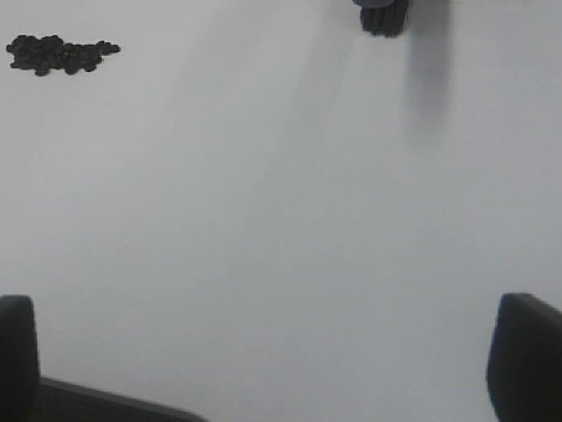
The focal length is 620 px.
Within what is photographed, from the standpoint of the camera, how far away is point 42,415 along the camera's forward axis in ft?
1.13

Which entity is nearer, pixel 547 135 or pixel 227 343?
pixel 227 343

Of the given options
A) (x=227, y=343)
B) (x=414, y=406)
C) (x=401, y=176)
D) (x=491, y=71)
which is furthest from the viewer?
(x=491, y=71)

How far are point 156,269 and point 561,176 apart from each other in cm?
26.9

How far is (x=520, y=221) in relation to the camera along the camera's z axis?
39.6cm

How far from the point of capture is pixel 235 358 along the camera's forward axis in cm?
35.8

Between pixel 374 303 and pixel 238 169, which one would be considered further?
pixel 238 169

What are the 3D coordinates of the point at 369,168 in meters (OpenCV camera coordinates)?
(0.061, -0.030, 0.430)

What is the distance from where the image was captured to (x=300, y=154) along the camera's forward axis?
17.39 inches

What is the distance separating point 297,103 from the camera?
472 millimetres

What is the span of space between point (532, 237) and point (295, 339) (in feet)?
0.52

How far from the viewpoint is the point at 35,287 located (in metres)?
0.40

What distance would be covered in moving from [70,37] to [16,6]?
8.2 centimetres

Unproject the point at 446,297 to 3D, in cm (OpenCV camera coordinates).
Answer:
(9.6, 5.0, 37.0)

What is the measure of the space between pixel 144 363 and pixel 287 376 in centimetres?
8.3

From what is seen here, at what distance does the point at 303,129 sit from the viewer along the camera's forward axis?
1.495 feet

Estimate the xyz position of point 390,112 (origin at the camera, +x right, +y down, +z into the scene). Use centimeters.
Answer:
(8.1, -7.3, 46.0)

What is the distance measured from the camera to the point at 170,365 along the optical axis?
358mm

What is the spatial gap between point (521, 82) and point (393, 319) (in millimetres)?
220

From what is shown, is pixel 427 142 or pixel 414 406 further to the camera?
pixel 427 142

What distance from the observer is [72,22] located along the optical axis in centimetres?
55.6

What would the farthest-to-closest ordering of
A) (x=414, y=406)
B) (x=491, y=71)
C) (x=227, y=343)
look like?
1. (x=491, y=71)
2. (x=227, y=343)
3. (x=414, y=406)

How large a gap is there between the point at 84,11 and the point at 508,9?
374mm
